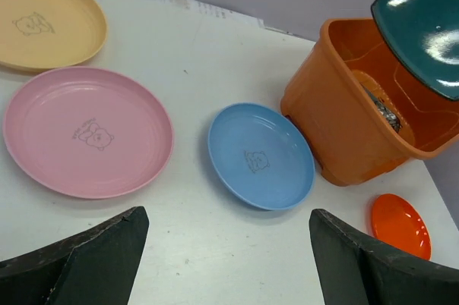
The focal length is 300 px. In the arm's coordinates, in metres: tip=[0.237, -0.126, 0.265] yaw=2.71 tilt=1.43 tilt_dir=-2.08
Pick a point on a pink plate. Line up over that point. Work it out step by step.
Pink plate: pixel (87, 130)
Going straight down, the gripper lands at: (137, 292)
Offset right in the image ≈ -0.101 m
Offset up in the image ≈ 0.200 m
Image right, in the arm's axes = (cos(yaw), sin(yaw)) = (cos(2.71), sin(2.71)) = (-0.908, 0.418)
Image up, in the arm's axes = (-sin(yaw), cos(yaw)) = (-0.418, -0.908)
Move = offset right × image right + offset up × image up = -0.101 × (-0.908, 0.418) + 0.200 × (-0.418, -0.908) = (0.008, -0.224) m
New position = tip + move = (0.237, -0.126) + (0.008, -0.224) = (0.245, -0.350) m
Distance to move = √(0.008² + (-0.224)²) = 0.224 m
Lined up before moving (within 0.02 m)? 0.224 ≥ 0.02, so no
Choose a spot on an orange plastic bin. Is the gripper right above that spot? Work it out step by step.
Orange plastic bin: pixel (355, 146)
Going straight down, the gripper lands at: (137, 292)
Offset right in the image ≈ 0.277 m
Offset up in the image ≈ 0.225 m
Image right, in the arm's axes = (cos(yaw), sin(yaw)) = (cos(2.71), sin(2.71)) = (-0.908, 0.418)
Image up, in the arm's axes = (-sin(yaw), cos(yaw)) = (-0.418, -0.908)
Move = offset right × image right + offset up × image up = 0.277 × (-0.908, 0.418) + 0.225 × (-0.418, -0.908) = (-0.346, -0.089) m
New position = tip + move = (0.237, -0.126) + (-0.346, -0.089) = (-0.109, -0.215) m
Distance to move = √((-0.346)² + (-0.089)²) = 0.357 m
Lined up (within 0.02 m)? 0.357 ≥ 0.02, so no
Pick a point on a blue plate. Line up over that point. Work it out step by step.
Blue plate: pixel (261, 155)
Going straight down, the gripper lands at: (137, 292)
Offset right in the image ≈ 0.165 m
Offset up in the image ≈ 0.237 m
Image right, in the arm's axes = (cos(yaw), sin(yaw)) = (cos(2.71), sin(2.71)) = (-0.908, 0.418)
Image up, in the arm's axes = (-sin(yaw), cos(yaw)) = (-0.418, -0.908)
Move = offset right × image right + offset up × image up = 0.165 × (-0.908, 0.418) + 0.237 × (-0.418, -0.908) = (-0.249, -0.146) m
New position = tip + move = (0.237, -0.126) + (-0.249, -0.146) = (-0.012, -0.272) m
Distance to move = √((-0.249)² + (-0.146)²) = 0.289 m
Lined up before moving (within 0.02 m)? 0.289 ≥ 0.02, so no
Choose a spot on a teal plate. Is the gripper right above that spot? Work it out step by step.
Teal plate: pixel (435, 34)
Going straight down, the gripper lands at: (137, 292)
Offset right in the image ≈ 0.290 m
Offset up in the image ≈ 0.313 m
Image right, in the arm's axes = (cos(yaw), sin(yaw)) = (cos(2.71), sin(2.71)) = (-0.908, 0.418)
Image up, in the arm's axes = (-sin(yaw), cos(yaw)) = (-0.418, -0.908)
Move = offset right × image right + offset up × image up = 0.290 × (-0.908, 0.418) + 0.313 × (-0.418, -0.908) = (-0.394, -0.163) m
New position = tip + move = (0.237, -0.126) + (-0.394, -0.163) = (-0.157, -0.289) m
Distance to move = √((-0.394)² + (-0.163)²) = 0.426 m
Lined up (within 0.02 m)? 0.426 ≥ 0.02, so no
